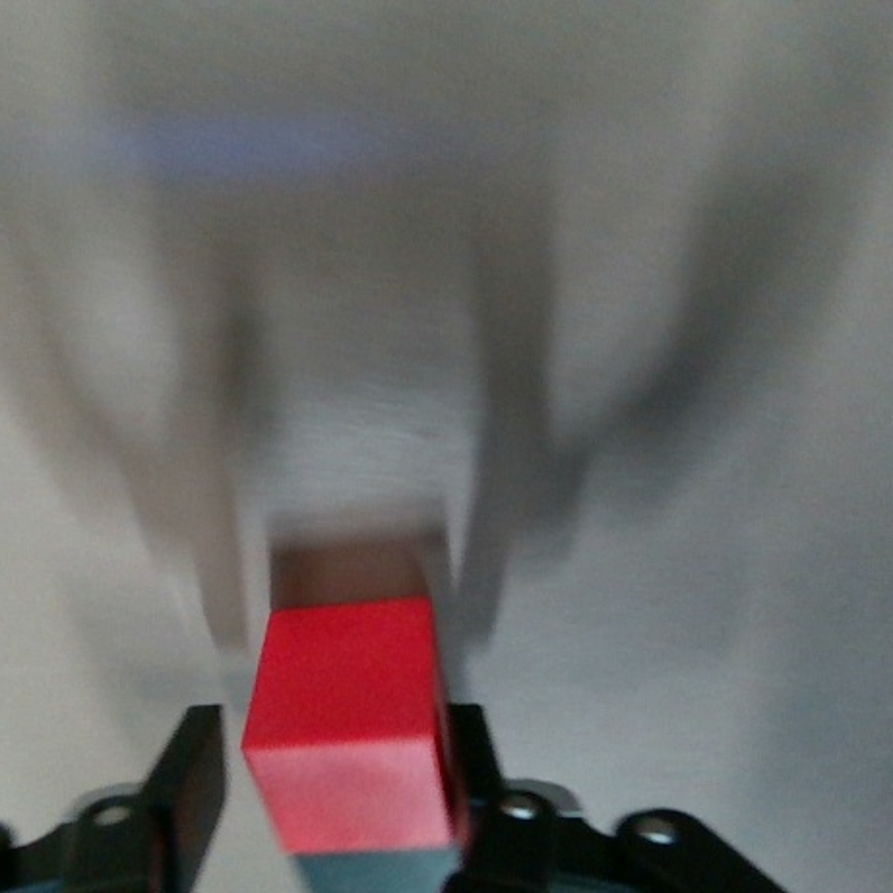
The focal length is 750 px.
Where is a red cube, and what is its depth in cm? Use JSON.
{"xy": [343, 740], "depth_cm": 13.5}
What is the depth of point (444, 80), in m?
0.104
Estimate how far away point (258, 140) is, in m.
0.108
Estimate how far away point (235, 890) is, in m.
0.239
